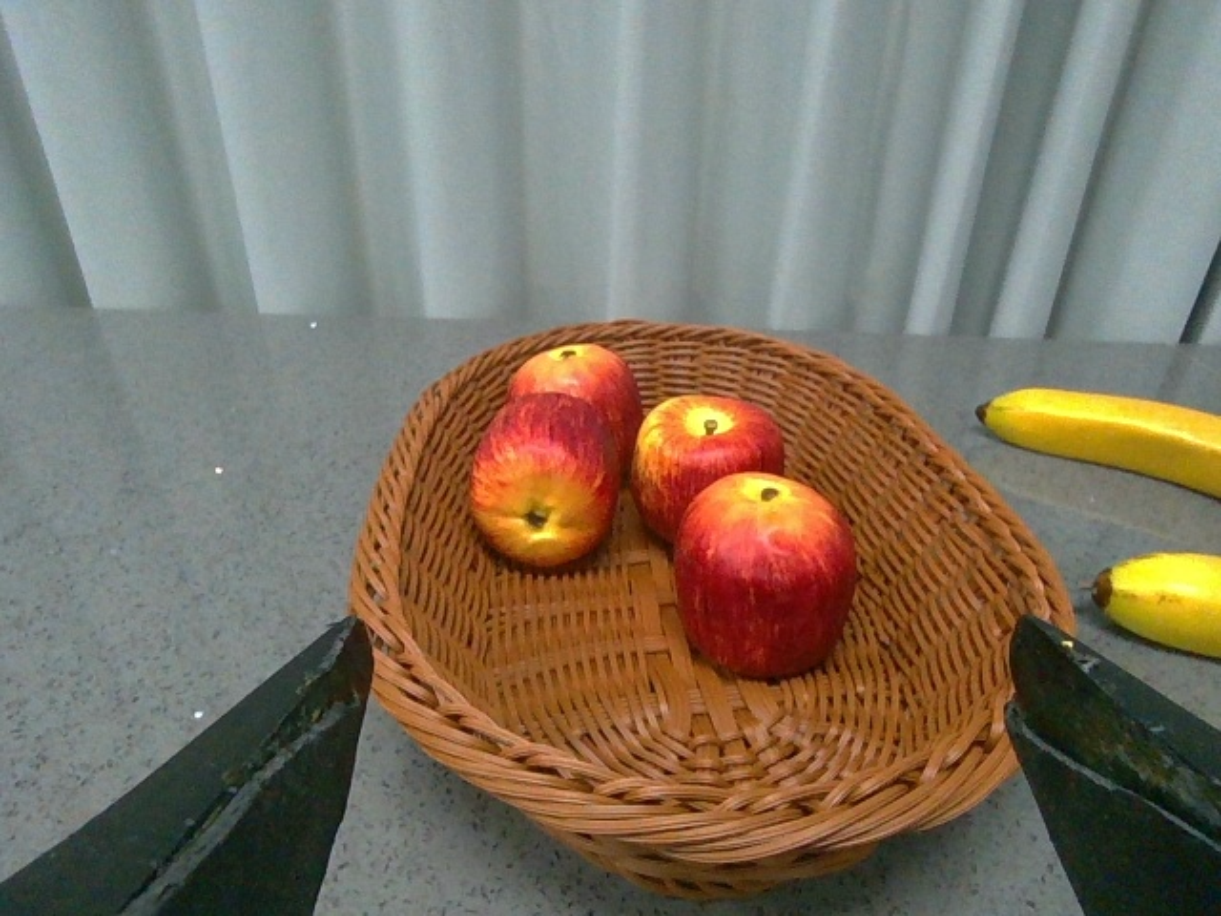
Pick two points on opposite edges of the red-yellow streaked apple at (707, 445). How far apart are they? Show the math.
Actual size ≈ 7.0 cm
Opposite edges: (633, 492), (765, 410)
Apparent size = √((765 − 633)² + (492 − 410)²) = 155 px
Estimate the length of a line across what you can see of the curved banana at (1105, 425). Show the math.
Actual size ≈ 4.1 cm
Opposite edges: (1096, 462), (1113, 395)
Apparent size = √((1113 − 1096)² + (462 − 395)²) = 69 px
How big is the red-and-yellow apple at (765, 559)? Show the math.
Actual size ≈ 7.4 cm
Opposite edges: (765, 474), (765, 676)
Apparent size = 676 − 474 = 202 px
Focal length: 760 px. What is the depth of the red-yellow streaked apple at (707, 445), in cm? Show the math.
Distance = focal length × actual size ÷ apparent size = 760 × 7.0 ÷ 155 = 34.3 cm
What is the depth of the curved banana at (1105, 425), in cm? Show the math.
Distance = focal length × actual size ÷ apparent size = 760 × 4.1 ÷ 69 = 45.2 cm
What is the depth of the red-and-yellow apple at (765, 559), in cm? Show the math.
Distance = focal length × actual size ÷ apparent size = 760 × 7.4 ÷ 202 = 27.8 cm
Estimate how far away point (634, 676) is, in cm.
28.5
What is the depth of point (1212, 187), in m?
0.597
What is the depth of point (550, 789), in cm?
17.6
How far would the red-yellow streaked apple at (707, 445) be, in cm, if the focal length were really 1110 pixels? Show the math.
Distance = focal length × actual size ÷ apparent size = 1110 × 7.0 ÷ 155 = 50.1 cm
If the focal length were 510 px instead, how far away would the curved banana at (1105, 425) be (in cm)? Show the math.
Distance = focal length × actual size ÷ apparent size = 510 × 4.1 ÷ 69 = 30.3 cm
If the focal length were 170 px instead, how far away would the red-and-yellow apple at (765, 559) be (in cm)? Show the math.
Distance = focal length × actual size ÷ apparent size = 170 × 7.4 ÷ 202 = 6.2 cm
